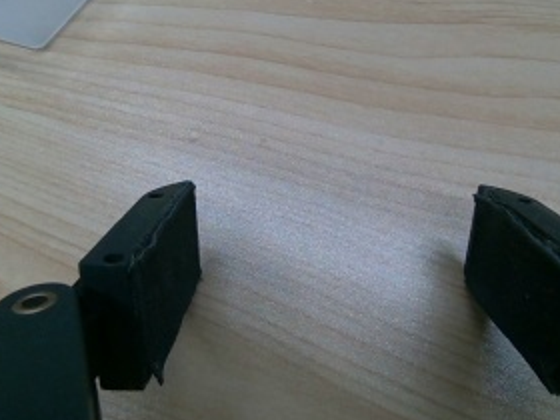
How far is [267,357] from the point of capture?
0.322 ft

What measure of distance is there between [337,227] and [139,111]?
0.226 feet

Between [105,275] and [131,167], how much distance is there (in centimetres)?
6.6

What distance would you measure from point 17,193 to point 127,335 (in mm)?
76

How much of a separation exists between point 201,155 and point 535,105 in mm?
101

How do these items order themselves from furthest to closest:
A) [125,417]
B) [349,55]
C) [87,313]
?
[349,55] > [125,417] > [87,313]

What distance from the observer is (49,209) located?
11.6cm

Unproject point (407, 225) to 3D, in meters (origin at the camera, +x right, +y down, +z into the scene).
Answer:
(0.033, 0.004, 0.112)

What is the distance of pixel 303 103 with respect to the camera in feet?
0.43

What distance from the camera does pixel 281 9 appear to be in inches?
5.90

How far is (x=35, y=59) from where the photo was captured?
0.14 m

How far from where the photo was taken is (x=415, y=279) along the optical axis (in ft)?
0.34

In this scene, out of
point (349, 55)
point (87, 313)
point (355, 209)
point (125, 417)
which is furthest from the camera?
point (349, 55)

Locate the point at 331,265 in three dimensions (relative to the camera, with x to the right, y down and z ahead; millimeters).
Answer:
(13, 14, 107)

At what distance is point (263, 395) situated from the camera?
95 millimetres

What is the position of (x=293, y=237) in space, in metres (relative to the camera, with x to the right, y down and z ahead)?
(0.003, 0.007, 0.111)

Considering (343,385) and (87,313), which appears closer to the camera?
(87,313)

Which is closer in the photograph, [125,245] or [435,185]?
[125,245]

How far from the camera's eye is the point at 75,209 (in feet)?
0.38

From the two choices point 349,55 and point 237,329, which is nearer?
point 237,329

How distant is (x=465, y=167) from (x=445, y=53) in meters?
0.04

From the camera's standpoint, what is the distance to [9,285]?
0.11 m

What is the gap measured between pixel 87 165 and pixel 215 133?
0.119 feet
